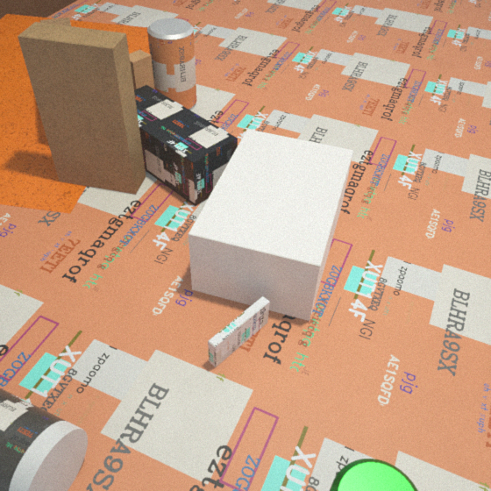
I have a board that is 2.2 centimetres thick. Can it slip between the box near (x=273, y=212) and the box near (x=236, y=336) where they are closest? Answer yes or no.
No.
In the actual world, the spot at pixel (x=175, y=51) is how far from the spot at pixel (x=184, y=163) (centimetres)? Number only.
21.2
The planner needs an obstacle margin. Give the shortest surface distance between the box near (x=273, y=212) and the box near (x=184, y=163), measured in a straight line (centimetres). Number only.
1.2
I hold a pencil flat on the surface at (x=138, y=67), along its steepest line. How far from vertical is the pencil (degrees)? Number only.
0
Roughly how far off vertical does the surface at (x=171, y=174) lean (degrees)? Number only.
0
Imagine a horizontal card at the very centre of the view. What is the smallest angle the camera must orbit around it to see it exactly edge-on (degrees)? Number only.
46
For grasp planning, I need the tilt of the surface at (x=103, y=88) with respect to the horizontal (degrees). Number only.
90
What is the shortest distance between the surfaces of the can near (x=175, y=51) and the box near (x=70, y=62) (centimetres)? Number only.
15.9
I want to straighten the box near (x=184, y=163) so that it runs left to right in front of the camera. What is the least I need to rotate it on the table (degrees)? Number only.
44
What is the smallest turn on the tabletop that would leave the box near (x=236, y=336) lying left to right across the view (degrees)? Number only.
46
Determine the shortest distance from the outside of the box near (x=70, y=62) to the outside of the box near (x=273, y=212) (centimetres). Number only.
12.6
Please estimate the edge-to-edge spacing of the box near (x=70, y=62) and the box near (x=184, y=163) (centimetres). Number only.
0.8
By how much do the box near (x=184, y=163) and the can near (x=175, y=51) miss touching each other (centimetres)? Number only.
4.3
